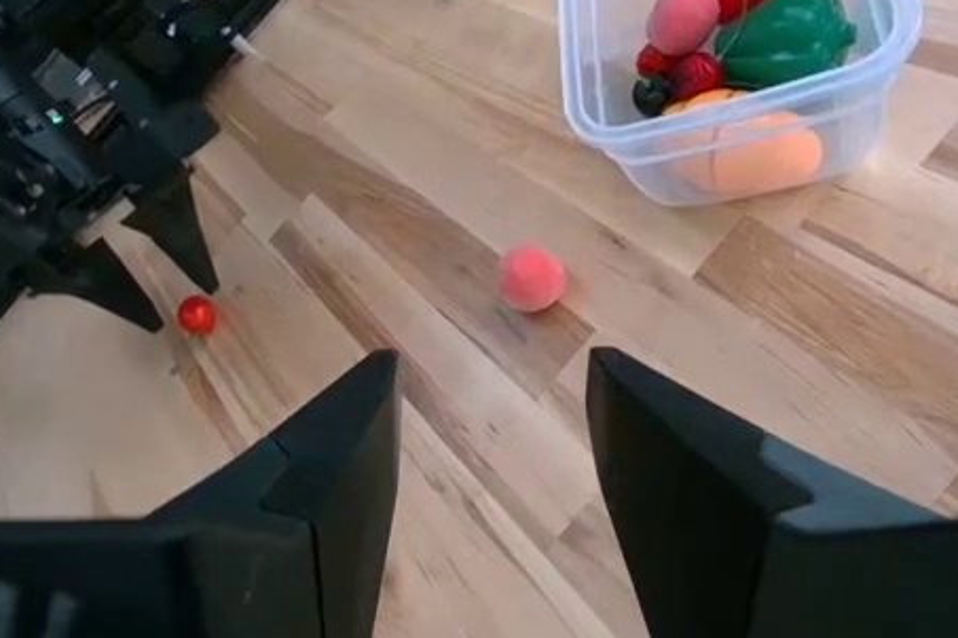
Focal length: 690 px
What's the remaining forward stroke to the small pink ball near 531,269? About 20.9 cm.
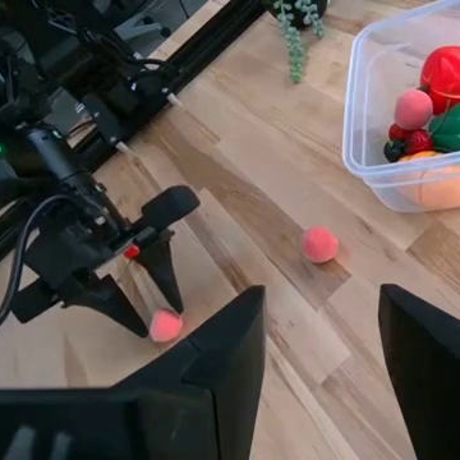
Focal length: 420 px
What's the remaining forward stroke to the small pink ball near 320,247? About 23.8 cm.
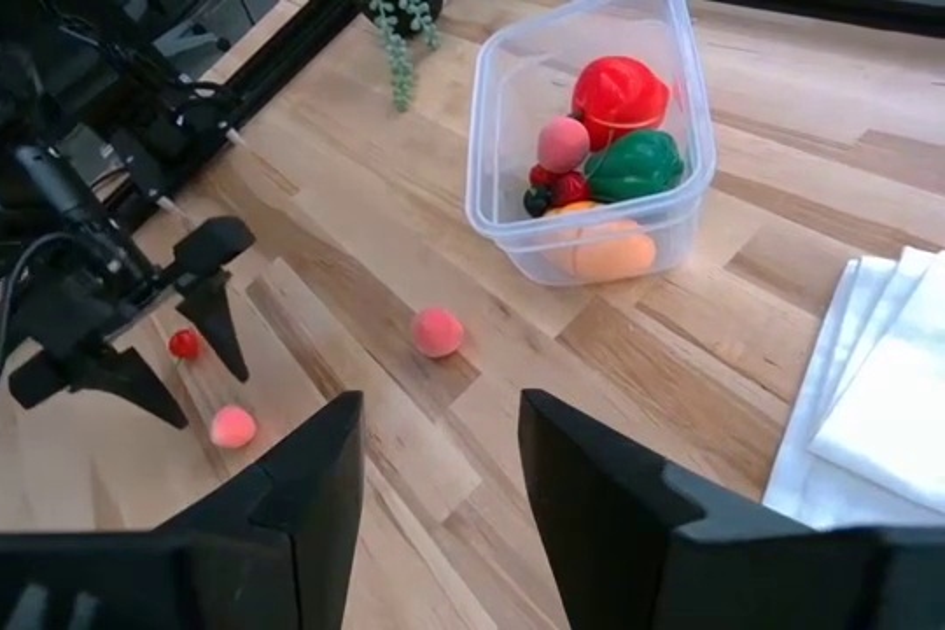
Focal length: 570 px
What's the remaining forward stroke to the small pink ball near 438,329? About 24.0 cm.
